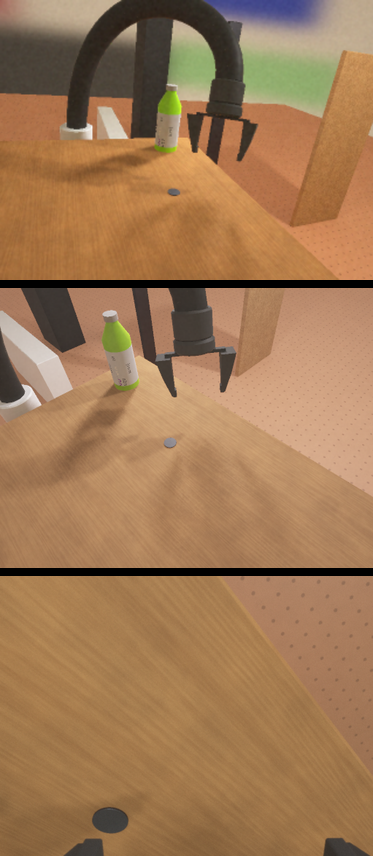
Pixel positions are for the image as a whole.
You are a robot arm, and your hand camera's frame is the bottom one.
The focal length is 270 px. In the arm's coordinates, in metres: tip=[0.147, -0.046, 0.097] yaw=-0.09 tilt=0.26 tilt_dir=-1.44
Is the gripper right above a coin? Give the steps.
Coin: pixel (110, 820)
Going straight down, the gripper lands at: (196, 745)
Offset right in the image ≈ -0.063 m
Offset up in the image ≈ -0.062 m
Image right, in the arm's axes = (cos(yaw), sin(yaw)) = (cos(-0.09), sin(-0.09)) = (0.996, -0.090)
Image up, in the arm's axes = (-sin(yaw), cos(yaw)) = (0.090, 0.996)
Move = offset right × image right + offset up × image up = -0.063 × (0.996, -0.090) + (-0.062) × (0.090, 0.996) = (-0.068, -0.056) m
Target = tip + move = (0.147, -0.046) + (-0.068, -0.056) = (0.079, -0.102) m
Distance to move = √((-0.068)² + (-0.056)²) = 0.088 m
Lined up (within 0.02 m)? 0.088 ≥ 0.02, so no
